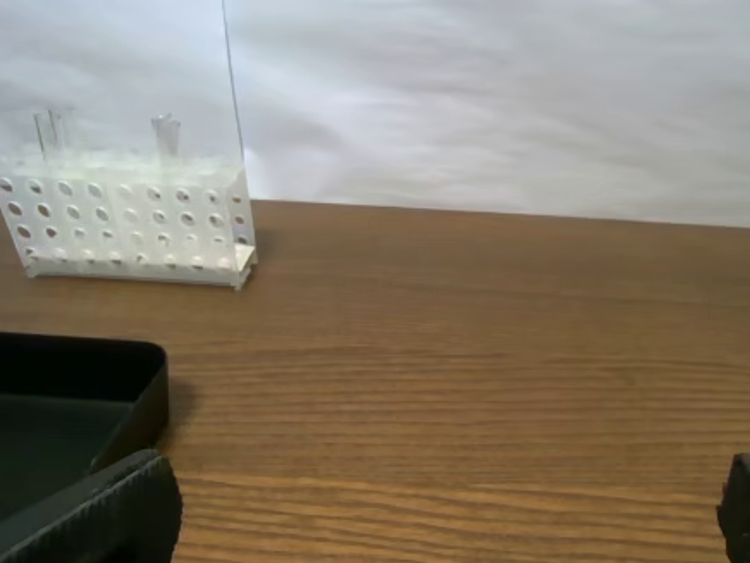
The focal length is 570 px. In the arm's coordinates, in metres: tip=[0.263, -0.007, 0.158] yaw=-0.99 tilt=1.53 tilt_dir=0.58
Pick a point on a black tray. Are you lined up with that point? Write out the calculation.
Black tray: pixel (28, 407)
Spot straight below the gripper: below the image
Offset right in the image ≈ -0.247 m
Offset up in the image ≈ 0.186 m
Image right, in the arm's axes = (cos(yaw), sin(yaw)) = (cos(-0.99), sin(-0.99)) = (0.549, -0.836)
Image up, in the arm's axes = (-sin(yaw), cos(yaw)) = (0.836, 0.549)
Move = offset right × image right + offset up × image up = -0.247 × (0.549, -0.836) + 0.186 × (0.836, 0.549) = (0.020, 0.309) m
New position = tip + move = (0.263, -0.007) + (0.020, 0.309) = (0.283, 0.302) m
Length of the move = √(0.020² + 0.309²) = 0.310 m
Lined up (within 0.02 m)? 0.310 ≥ 0.02, so no
